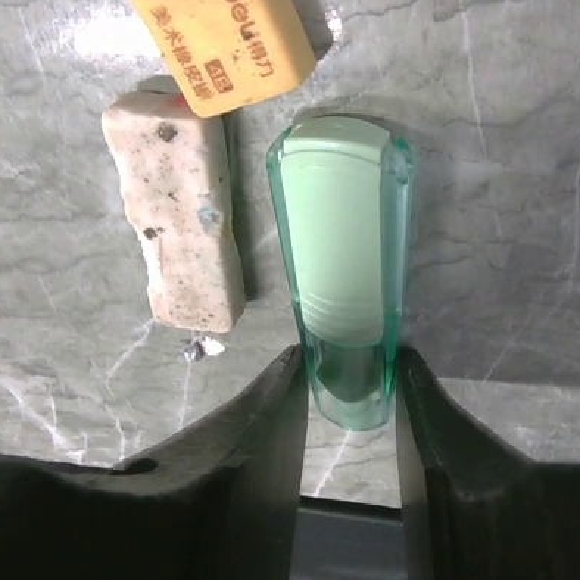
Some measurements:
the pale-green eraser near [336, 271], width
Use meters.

0.025 m wide.

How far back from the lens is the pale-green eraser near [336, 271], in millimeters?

119 mm.

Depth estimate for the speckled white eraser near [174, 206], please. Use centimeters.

11.7 cm or so.

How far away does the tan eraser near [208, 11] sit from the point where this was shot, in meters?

It's about 0.090 m away.

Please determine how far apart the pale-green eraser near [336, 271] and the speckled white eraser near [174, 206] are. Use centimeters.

They're about 3.5 cm apart.

